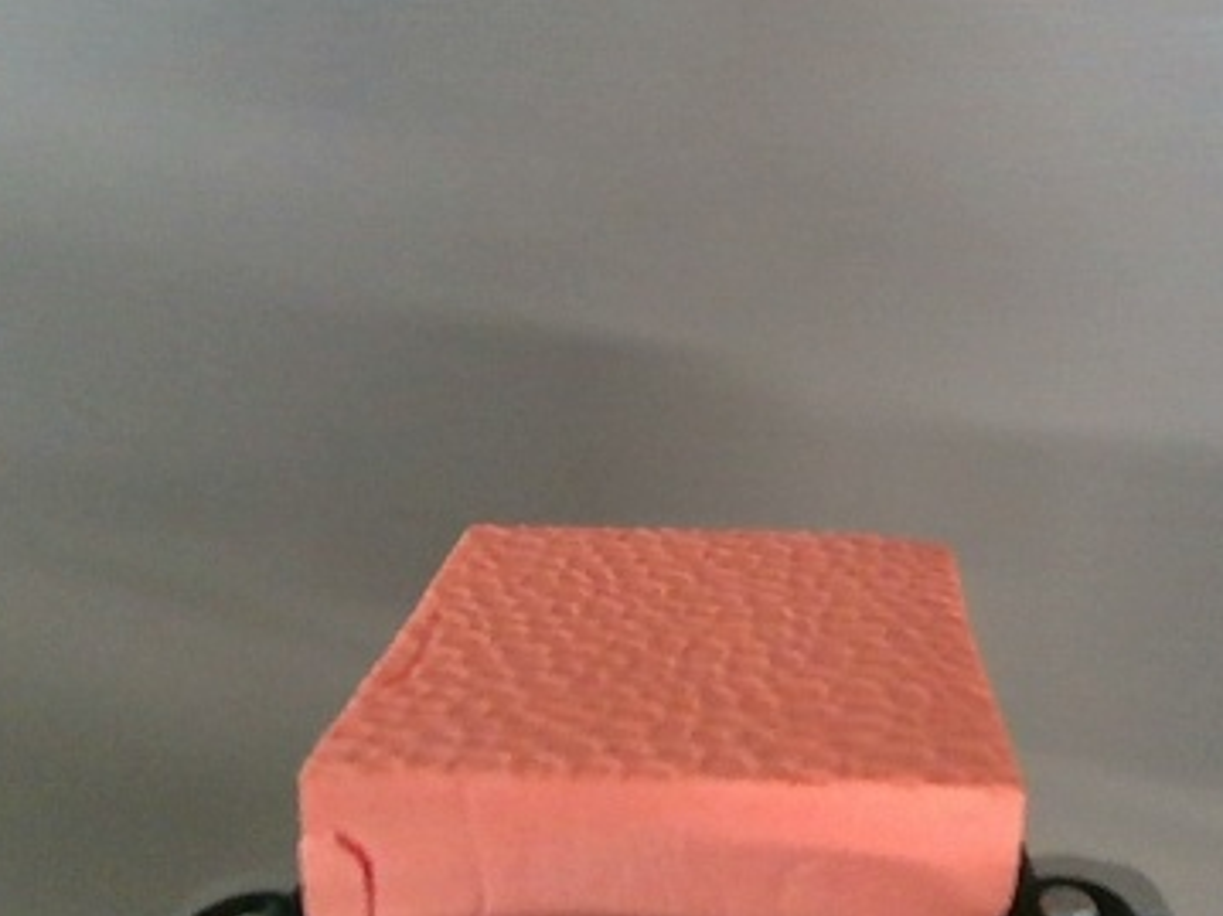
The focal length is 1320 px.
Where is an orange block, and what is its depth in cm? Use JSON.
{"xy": [659, 815], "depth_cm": 10.9}
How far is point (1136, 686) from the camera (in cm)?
26.2
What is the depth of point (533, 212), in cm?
25.9
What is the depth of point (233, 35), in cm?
26.0
